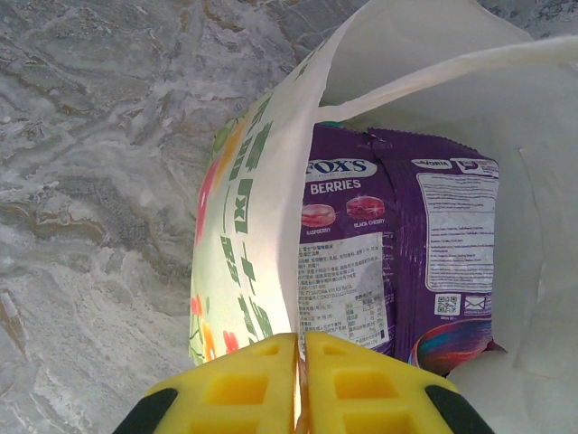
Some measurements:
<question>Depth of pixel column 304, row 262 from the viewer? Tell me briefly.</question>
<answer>In camera coordinates, pixel column 304, row 262 has a depth of 16.8 cm.</answer>
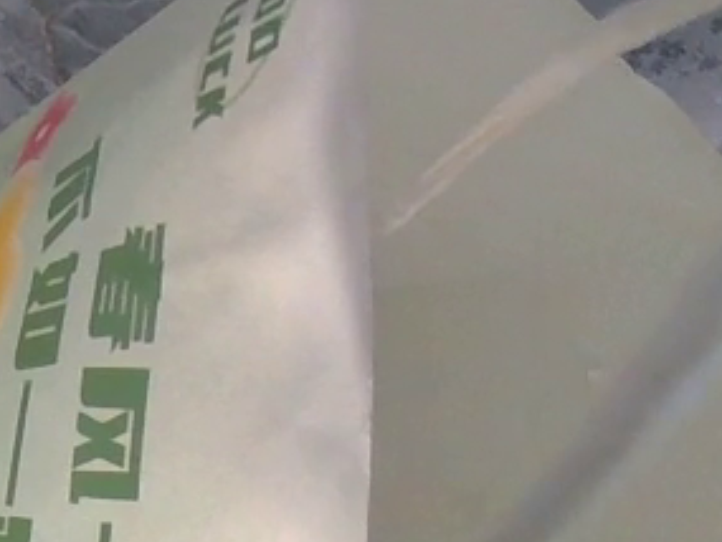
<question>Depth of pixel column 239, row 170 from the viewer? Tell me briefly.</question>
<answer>In camera coordinates, pixel column 239, row 170 has a depth of 14.5 cm.</answer>
